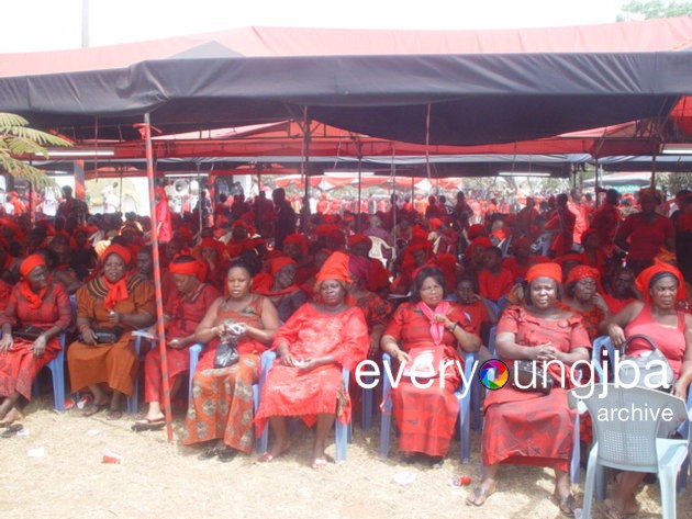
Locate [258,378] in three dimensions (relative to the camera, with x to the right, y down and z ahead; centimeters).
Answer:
(-60, 81, 446)

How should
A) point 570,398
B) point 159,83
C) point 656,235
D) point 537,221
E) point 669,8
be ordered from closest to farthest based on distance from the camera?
point 570,398 < point 159,83 < point 656,235 < point 537,221 < point 669,8

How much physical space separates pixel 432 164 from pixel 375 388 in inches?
401

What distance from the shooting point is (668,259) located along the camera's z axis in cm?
526

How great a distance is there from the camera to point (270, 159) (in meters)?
13.2

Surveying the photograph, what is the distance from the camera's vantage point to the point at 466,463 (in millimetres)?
4219

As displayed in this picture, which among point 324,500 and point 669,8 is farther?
point 669,8

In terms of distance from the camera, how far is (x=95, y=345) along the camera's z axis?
5.13 meters

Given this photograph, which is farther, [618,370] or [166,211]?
[166,211]

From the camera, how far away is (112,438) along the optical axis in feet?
15.3

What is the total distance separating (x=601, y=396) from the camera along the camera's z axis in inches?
125

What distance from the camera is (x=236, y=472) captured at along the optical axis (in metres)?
4.12

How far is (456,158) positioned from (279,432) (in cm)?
905

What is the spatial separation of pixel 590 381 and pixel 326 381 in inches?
63.9

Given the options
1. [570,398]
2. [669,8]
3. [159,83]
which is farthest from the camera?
[669,8]

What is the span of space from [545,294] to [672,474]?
4.46 ft

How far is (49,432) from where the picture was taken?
15.7ft

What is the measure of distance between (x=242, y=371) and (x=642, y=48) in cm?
528

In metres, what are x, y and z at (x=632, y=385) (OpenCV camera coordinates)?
(1.44, 0.64, 3.29)

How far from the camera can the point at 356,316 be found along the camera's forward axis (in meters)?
4.62

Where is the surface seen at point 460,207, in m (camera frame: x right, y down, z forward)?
(2.60, -1.17, 14.78)

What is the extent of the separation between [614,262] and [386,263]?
427 centimetres

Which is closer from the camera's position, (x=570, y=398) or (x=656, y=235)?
(x=570, y=398)
